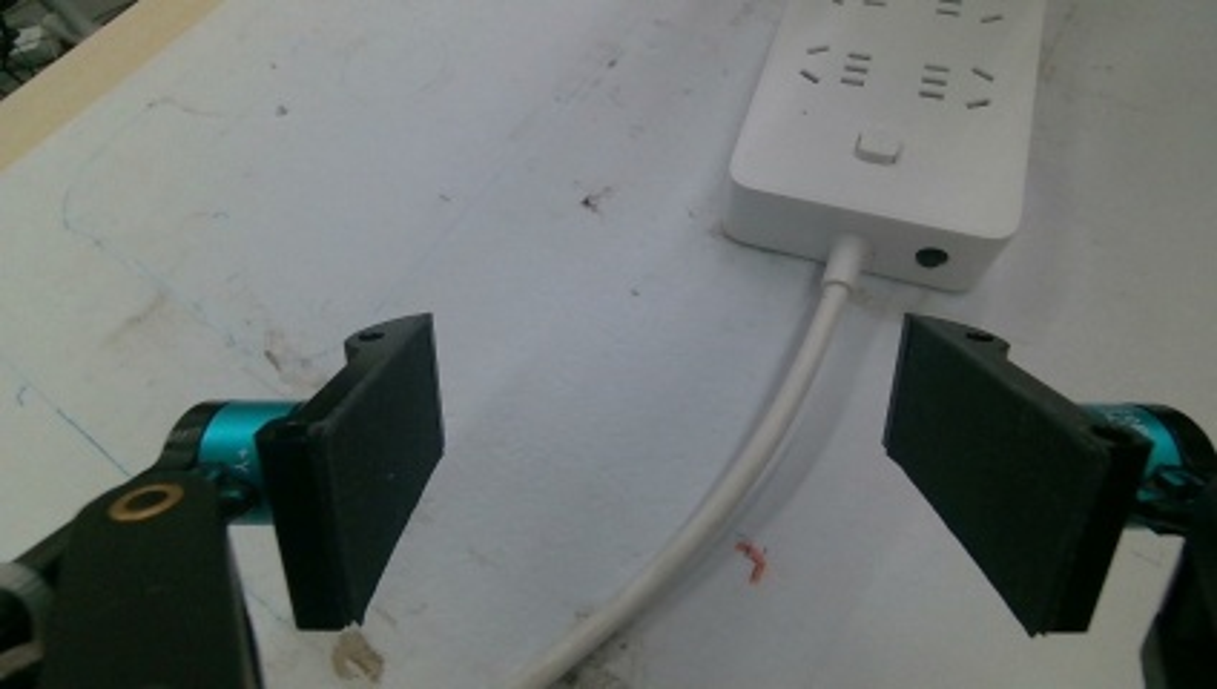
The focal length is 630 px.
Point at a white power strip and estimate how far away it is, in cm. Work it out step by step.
Pixel: (879, 156)
Endpoints: (746, 117), (1025, 148)
Size in the image = √((1025 - 746)² + (148 - 117)²) = 281 px
True size ≈ 8.6 cm
Distance = focal length · true size / size in the image = 630 · 8.6 / 281 = 19.3 cm
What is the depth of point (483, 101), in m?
0.267
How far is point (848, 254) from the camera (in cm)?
19.4
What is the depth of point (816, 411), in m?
0.190
